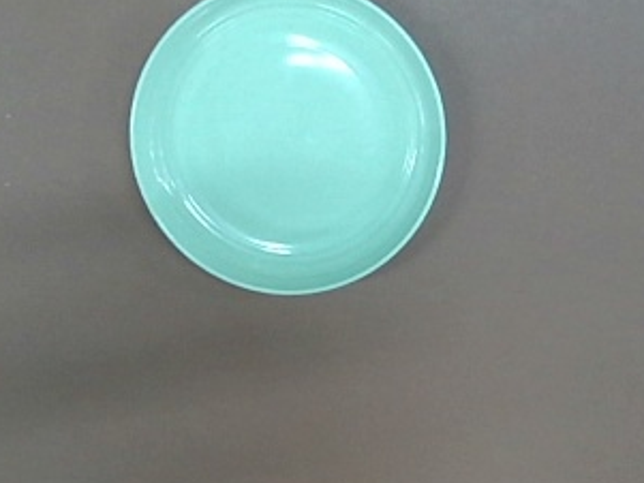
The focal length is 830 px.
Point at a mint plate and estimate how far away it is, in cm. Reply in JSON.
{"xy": [285, 137], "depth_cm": 53.9}
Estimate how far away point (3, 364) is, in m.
0.585
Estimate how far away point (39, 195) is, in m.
0.553
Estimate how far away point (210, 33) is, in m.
0.518
